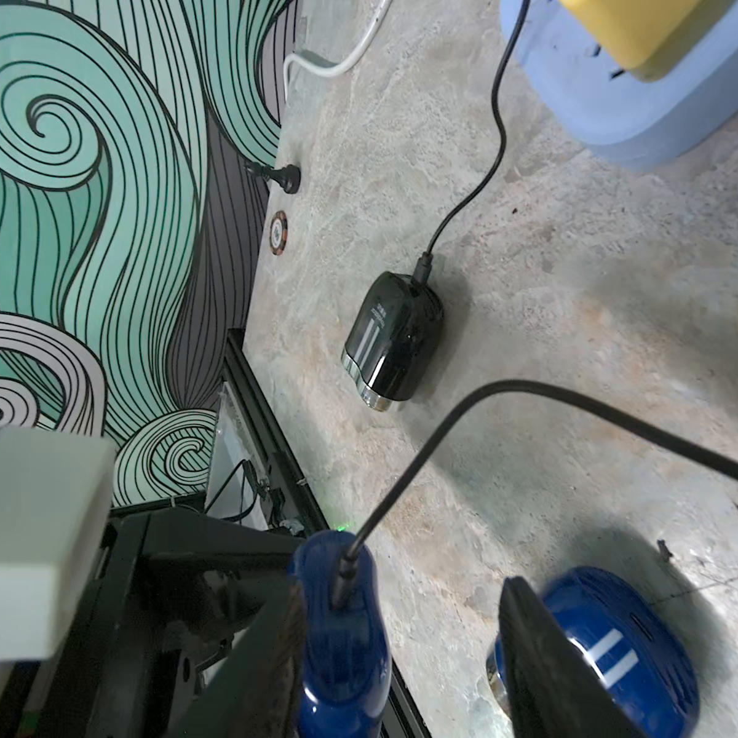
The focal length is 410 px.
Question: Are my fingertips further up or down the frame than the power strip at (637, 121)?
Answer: Down

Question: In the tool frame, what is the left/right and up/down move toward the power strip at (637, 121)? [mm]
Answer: Right: 70 mm; up: 93 mm

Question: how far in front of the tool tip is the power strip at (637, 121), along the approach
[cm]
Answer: 7.6 cm

